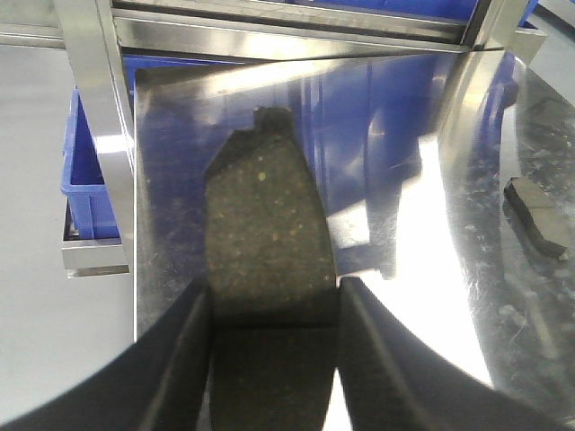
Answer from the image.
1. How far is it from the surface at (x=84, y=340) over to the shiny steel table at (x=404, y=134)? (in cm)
Looks like 95.6 cm.
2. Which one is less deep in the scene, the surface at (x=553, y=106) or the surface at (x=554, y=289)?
The closer one is the surface at (x=554, y=289).
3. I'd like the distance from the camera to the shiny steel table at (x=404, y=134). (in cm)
It's roughly 55.6 cm from the lens.
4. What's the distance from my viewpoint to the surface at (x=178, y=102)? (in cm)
Somewhere near 56.3 cm.
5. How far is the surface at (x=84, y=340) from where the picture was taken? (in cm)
The camera is 111.6 cm from the surface at (x=84, y=340).
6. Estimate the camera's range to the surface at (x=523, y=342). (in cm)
Around 36.7 cm.
